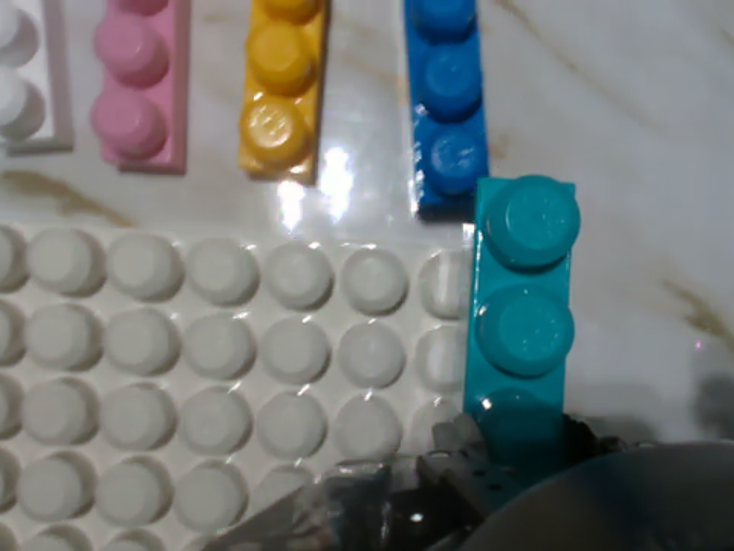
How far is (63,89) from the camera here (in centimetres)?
32.3

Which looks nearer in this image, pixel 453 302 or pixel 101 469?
pixel 453 302

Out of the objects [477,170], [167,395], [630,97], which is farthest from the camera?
[630,97]

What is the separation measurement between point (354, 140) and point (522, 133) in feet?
0.26

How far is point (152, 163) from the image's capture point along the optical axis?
0.31m

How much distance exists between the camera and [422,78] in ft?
0.89

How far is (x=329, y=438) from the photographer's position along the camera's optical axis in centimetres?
29.3

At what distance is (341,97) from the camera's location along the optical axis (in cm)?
32.5

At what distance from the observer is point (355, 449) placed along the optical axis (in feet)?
0.93

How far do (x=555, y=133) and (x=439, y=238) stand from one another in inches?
2.87

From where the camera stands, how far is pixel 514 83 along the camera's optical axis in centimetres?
32.2

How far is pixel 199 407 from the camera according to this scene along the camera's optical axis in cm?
28.7

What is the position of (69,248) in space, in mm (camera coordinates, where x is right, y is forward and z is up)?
(-121, 289, 11)

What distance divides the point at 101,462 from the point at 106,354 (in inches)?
1.96

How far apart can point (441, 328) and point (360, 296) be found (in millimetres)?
36

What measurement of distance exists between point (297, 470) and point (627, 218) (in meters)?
0.19

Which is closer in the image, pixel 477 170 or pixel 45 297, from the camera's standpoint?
pixel 477 170

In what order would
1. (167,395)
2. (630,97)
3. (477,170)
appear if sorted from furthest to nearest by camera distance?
1. (630,97)
2. (167,395)
3. (477,170)

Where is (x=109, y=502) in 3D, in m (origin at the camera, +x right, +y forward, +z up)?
(-0.105, 0.289, -0.093)

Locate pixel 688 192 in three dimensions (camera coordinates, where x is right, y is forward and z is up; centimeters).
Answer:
(15.0, 31.7, 3.9)

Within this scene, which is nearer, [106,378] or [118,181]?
[106,378]

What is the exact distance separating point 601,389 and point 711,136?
12.8 centimetres

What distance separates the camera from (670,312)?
1.036 ft
